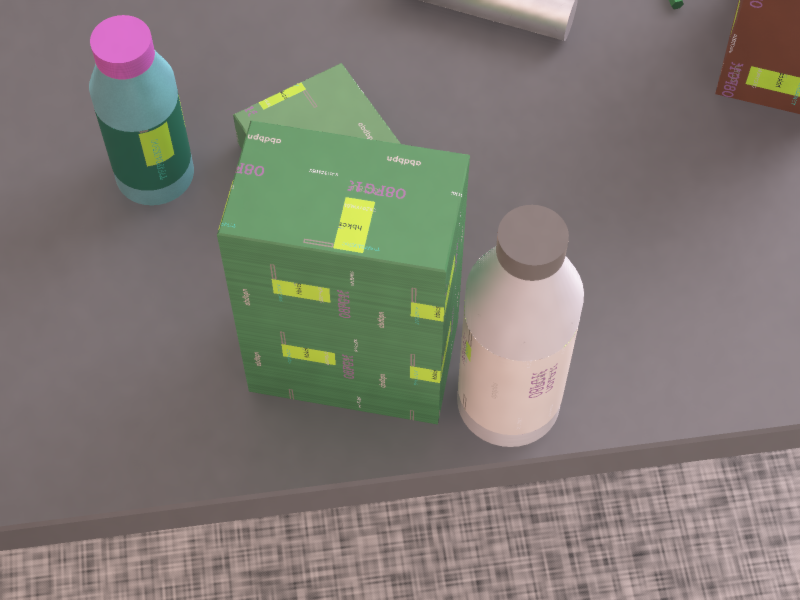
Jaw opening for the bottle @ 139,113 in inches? 1.7
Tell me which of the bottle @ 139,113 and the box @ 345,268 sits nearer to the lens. box
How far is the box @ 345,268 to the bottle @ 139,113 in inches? 7.0
